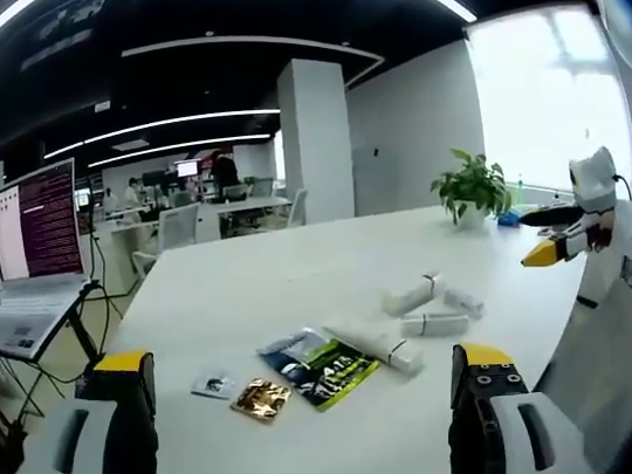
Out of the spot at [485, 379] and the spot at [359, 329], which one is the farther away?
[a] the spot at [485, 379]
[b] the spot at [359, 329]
[b]
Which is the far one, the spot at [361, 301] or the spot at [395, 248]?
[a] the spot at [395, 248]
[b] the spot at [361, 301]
[a]
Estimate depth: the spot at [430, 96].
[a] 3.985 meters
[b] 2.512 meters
[b]
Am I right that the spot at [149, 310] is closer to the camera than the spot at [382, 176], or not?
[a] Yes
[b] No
[a]
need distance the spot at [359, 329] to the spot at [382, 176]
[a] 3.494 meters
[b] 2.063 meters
[a]
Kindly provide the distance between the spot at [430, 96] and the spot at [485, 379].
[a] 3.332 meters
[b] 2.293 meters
[a]
